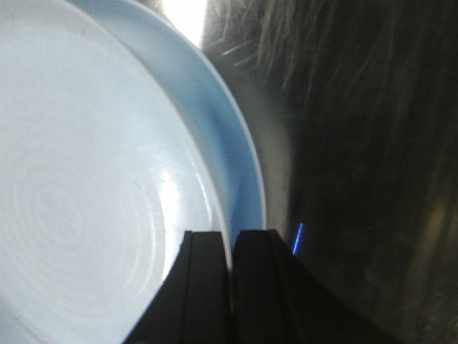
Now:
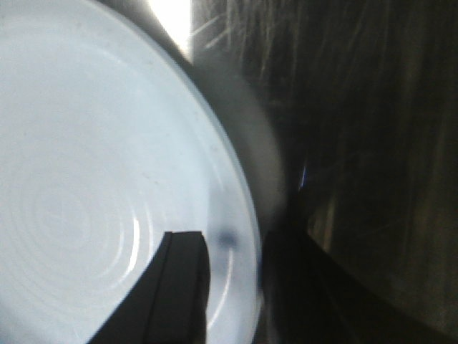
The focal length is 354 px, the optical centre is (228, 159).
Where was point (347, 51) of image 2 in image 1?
[354, 82]
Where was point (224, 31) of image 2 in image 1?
[256, 52]
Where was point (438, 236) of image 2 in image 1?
[409, 241]
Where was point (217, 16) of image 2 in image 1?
[251, 39]
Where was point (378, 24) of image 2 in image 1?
[381, 64]
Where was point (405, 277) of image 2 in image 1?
[379, 273]
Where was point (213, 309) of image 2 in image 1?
hidden
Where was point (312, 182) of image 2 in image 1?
[312, 185]
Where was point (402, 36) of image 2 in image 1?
[398, 76]
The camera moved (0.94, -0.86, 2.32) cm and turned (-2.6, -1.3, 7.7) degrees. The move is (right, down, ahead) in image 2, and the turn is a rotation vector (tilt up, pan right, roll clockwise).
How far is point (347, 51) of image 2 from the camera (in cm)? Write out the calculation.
Same point in image 1: (354, 82)
Lens distortion: small
Corrected for the turn = (354, 82) rotated by (2.6, 1.3, -7.7) degrees = (352, 47)
Parallax in x = 352 - 347 = 5 px, too small to triangulate
Estimated depth ≈ 10.7 cm
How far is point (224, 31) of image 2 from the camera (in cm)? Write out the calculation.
Same point in image 1: (256, 52)
Lens distortion: small
Corrected for the turn = (256, 52) rotated by (2.6, 1.3, -7.7) degrees = (249, 31)
Parallax in x = 249 - 224 = 25 px
Pixels from centre = 249 - 228 = 21 px
Depth = (focal length × move right - pixels from centre × move ahead) / parallax = (354 × 0.94 - 21 × 2.32) / 25 = (332.76 - 48.72) / 25 = 284.04 / 25 = 11.4 cm
